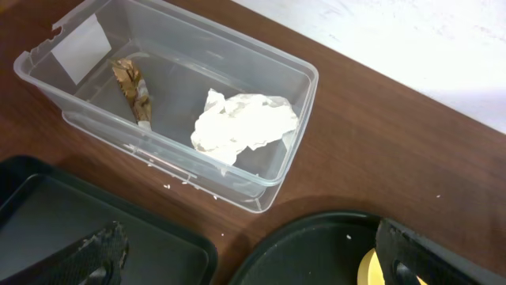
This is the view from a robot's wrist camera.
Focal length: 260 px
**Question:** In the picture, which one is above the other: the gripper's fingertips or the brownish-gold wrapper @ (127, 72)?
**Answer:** the brownish-gold wrapper @ (127, 72)

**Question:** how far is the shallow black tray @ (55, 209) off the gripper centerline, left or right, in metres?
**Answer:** left by 0.240 metres

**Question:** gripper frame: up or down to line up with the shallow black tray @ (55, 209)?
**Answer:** down

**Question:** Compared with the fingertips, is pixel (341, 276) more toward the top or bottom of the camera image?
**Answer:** bottom

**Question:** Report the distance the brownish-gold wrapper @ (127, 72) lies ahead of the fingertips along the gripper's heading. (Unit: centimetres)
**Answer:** 32.4 centimetres

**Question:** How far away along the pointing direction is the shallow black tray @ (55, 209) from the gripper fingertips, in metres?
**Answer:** 0.170 metres

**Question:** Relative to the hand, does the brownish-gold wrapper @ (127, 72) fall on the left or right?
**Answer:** left

